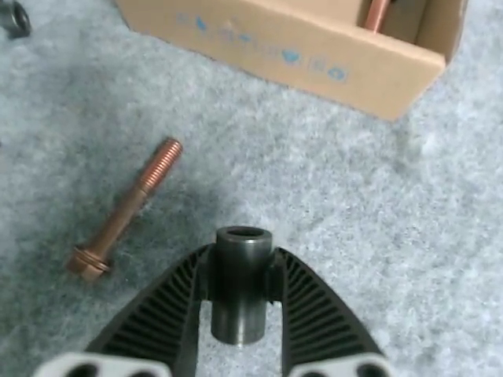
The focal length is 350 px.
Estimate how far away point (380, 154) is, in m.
0.181
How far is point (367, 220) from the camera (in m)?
0.172
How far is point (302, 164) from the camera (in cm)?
17.7
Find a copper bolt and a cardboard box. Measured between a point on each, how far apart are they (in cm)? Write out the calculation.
Copper bolt: pixel (88, 262), depth: about 15.2 cm
Cardboard box: pixel (304, 45), depth: about 15.3 cm
Gap across the image: about 13.1 cm
Depth gap = 15.3 - 15.2 = 0.1 cm
Total distance = sqrt(gap across the image^2 + depth gap^2) = sqrt(13.1^2 + 0.1^2) = 13.1 cm
